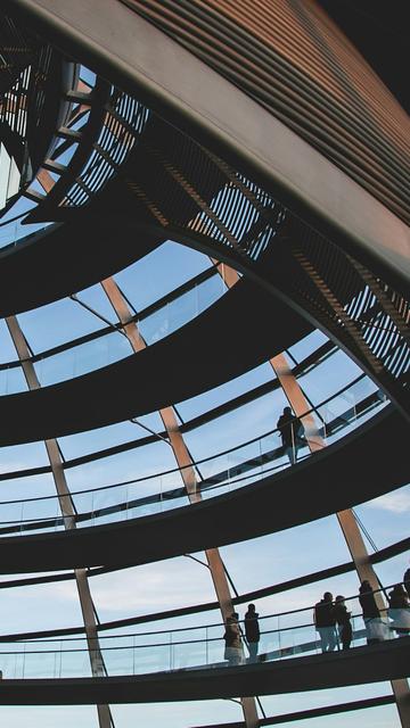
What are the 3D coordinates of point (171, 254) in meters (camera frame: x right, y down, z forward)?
(-0.99, -3.24, 26.33)

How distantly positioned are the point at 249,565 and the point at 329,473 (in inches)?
297

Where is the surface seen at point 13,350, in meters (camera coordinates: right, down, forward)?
(-6.46, -0.44, 30.06)

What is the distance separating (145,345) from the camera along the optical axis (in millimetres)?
26062

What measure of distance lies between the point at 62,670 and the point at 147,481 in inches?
229

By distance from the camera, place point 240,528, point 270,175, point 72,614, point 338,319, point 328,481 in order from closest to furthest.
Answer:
1. point 270,175
2. point 338,319
3. point 328,481
4. point 240,528
5. point 72,614

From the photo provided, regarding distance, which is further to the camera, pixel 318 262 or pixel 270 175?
pixel 318 262

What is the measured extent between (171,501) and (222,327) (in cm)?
599

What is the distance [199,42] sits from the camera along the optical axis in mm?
6141

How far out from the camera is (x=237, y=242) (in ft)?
47.3

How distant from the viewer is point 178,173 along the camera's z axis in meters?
15.4

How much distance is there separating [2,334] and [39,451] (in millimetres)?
4168

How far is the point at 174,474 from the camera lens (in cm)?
2581

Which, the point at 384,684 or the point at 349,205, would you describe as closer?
the point at 349,205

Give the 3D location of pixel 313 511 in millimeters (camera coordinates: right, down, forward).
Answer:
(2472, 3351, 20281)

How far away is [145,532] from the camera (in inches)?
922

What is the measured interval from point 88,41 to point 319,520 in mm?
19098

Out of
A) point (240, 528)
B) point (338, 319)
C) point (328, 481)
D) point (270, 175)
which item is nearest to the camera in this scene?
point (270, 175)

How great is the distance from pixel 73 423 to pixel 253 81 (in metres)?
20.3

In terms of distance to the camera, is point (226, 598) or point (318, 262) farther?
point (226, 598)

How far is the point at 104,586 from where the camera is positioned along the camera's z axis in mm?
27875

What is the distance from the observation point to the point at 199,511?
836 inches

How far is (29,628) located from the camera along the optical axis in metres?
28.5
